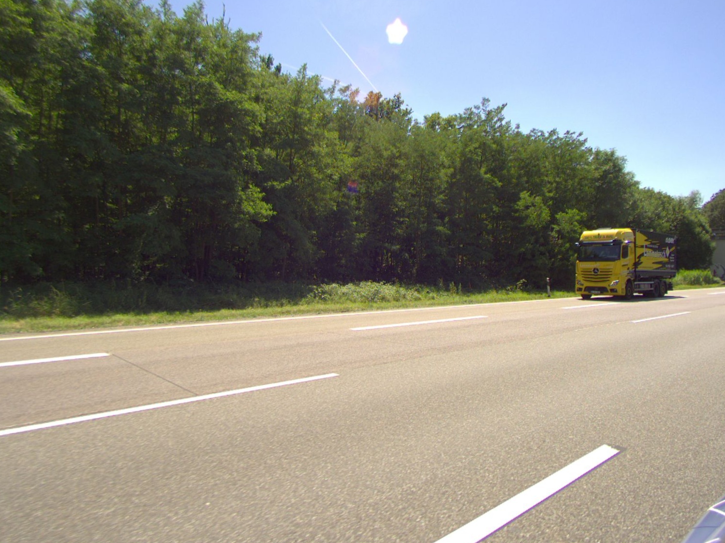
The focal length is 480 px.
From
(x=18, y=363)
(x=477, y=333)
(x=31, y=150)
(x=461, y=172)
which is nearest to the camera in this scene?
(x=18, y=363)

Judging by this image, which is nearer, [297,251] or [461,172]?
[297,251]

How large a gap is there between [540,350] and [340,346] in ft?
12.2

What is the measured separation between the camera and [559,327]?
504 inches

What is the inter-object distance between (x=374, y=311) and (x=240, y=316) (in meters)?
4.71

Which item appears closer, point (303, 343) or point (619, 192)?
point (303, 343)

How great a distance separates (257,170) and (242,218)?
2.82 metres

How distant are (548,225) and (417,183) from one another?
14736 mm

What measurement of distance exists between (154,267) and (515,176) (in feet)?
104

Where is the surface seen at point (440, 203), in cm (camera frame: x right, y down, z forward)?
(546, -464, 3424)

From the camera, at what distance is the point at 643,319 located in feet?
49.6

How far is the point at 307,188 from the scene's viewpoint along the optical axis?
24.2 m

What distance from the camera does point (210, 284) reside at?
67.7 ft

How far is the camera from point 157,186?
18.7 meters

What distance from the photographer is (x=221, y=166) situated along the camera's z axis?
20.4 m

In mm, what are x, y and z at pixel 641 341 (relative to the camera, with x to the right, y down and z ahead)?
(5807, 1406, 10344)

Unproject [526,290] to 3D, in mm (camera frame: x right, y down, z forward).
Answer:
(10693, 1163, 31944)

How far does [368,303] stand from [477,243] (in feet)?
67.1

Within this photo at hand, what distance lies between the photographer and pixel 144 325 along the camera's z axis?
1249 cm

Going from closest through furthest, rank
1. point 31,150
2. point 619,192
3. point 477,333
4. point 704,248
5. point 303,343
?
point 303,343
point 477,333
point 31,150
point 619,192
point 704,248

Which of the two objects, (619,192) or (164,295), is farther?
(619,192)

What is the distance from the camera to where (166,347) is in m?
8.92

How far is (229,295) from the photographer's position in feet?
61.9
